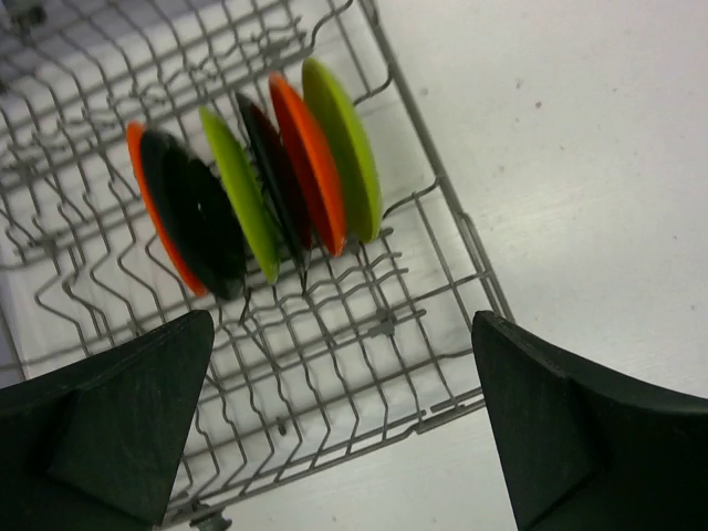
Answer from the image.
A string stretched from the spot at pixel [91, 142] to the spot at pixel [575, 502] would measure 20 inches.
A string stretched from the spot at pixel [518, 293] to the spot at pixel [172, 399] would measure 13 inches.
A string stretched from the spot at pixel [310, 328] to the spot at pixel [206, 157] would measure 8 inches.
